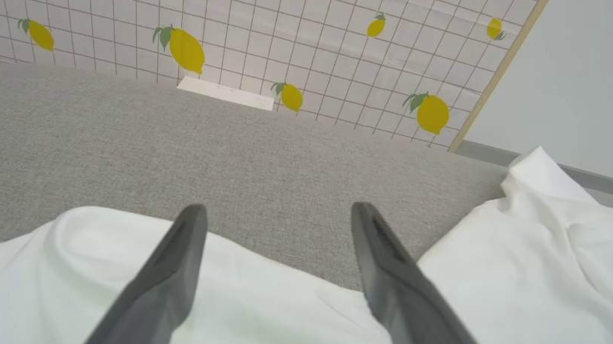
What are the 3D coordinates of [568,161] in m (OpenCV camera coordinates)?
(0.803, -0.032, 1.201)

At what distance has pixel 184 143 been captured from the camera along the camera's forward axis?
0.912 feet

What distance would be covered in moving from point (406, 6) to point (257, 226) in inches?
27.18

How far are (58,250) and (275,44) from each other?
0.71 meters

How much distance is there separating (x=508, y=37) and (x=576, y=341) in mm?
743

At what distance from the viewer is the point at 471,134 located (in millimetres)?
1133

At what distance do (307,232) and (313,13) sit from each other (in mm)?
649

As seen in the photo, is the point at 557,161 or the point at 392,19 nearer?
the point at 392,19

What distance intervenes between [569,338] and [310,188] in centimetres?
17.9

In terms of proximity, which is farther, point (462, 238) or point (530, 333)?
point (462, 238)

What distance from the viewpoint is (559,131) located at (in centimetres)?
113.6

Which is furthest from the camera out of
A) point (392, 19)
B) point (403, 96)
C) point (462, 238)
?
point (403, 96)

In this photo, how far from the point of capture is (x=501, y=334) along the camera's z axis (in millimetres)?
208

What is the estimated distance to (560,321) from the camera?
0.22 meters

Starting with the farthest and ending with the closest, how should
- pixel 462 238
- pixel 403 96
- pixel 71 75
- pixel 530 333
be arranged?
1. pixel 403 96
2. pixel 71 75
3. pixel 462 238
4. pixel 530 333

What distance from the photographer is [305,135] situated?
0.34 meters

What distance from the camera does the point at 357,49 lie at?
814 millimetres

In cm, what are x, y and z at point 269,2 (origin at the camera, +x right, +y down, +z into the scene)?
(-7.7, -34.5, 75.3)

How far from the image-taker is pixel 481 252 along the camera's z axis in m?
0.24

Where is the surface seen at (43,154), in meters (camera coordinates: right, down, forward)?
(-0.178, -0.013, 0.228)

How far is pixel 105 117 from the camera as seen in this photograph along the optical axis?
0.28 metres

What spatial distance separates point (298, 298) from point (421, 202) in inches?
5.79

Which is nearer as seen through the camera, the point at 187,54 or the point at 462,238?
the point at 462,238
